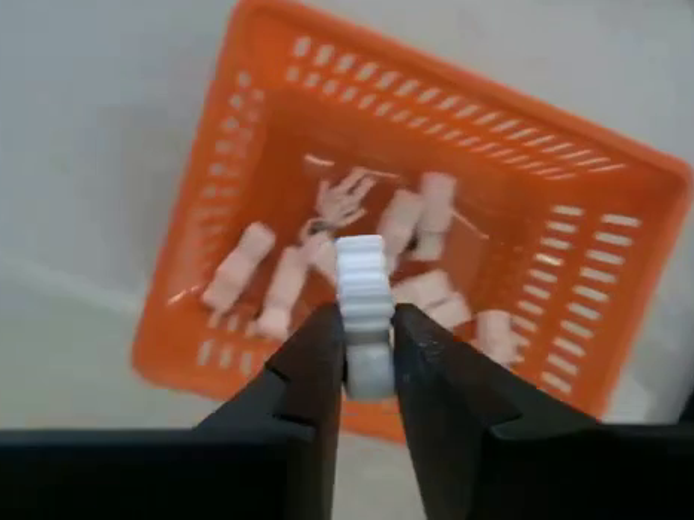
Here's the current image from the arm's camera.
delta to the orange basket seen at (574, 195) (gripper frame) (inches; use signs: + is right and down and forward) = (3.4, -0.4, 3.5)
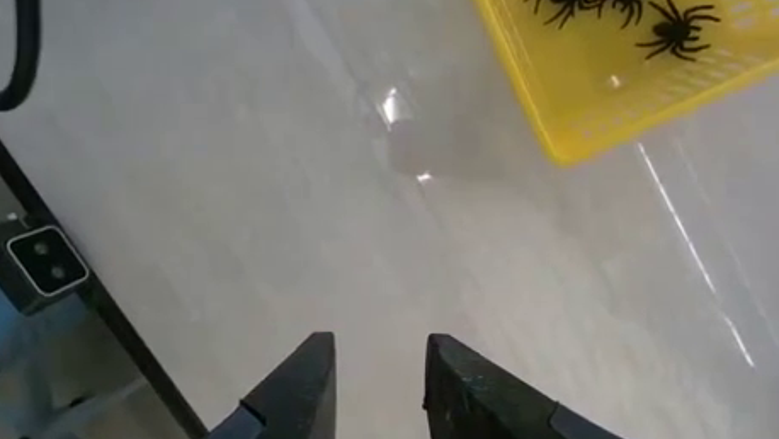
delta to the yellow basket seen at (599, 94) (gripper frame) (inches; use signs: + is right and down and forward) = (4.7, -1.6, 7.7)
